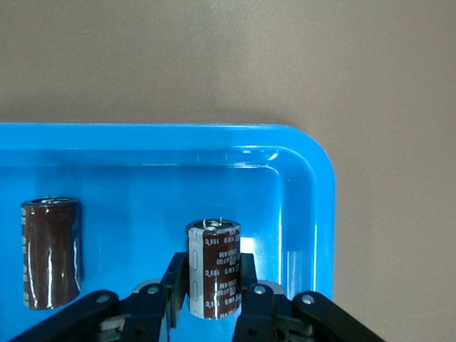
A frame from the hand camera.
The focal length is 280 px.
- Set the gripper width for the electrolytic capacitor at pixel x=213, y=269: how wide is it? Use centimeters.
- 2.6 cm
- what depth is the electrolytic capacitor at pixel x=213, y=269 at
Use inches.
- 5.4 in
